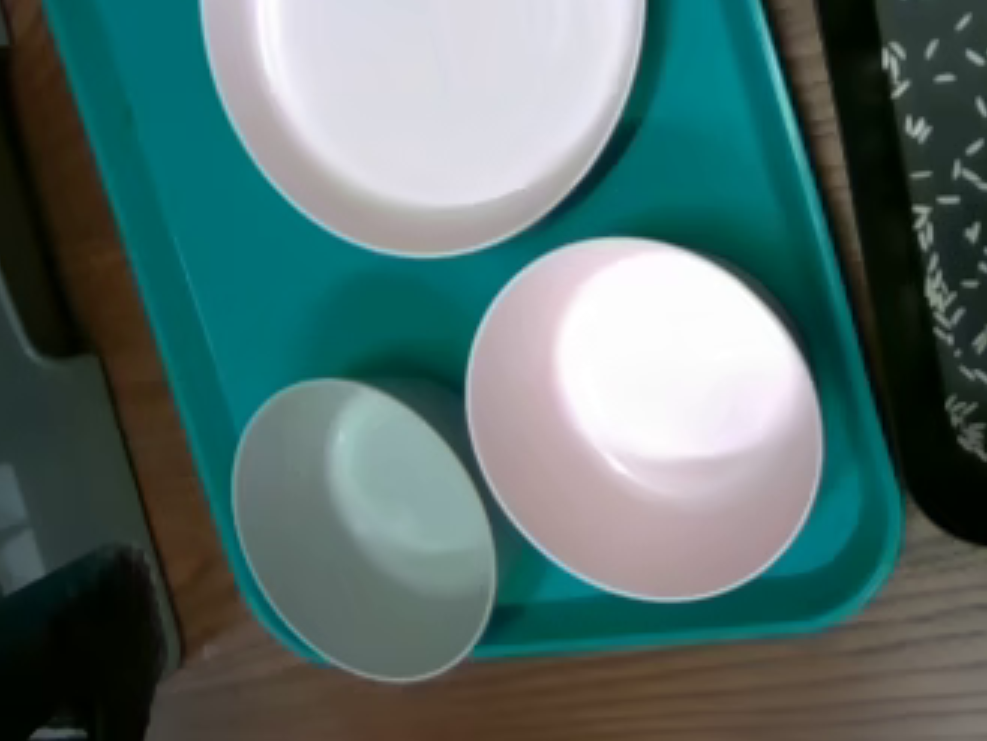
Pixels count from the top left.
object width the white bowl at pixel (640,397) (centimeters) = 12.3
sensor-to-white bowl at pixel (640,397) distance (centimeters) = 35.0
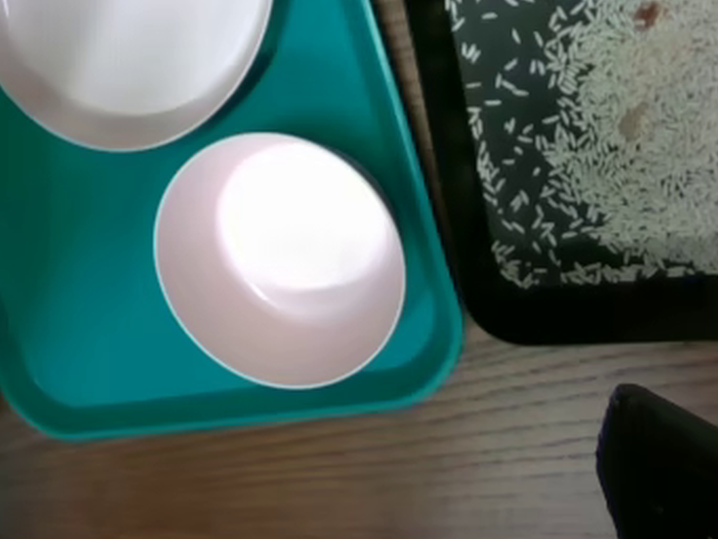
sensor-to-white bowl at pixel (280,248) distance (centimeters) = 35.3
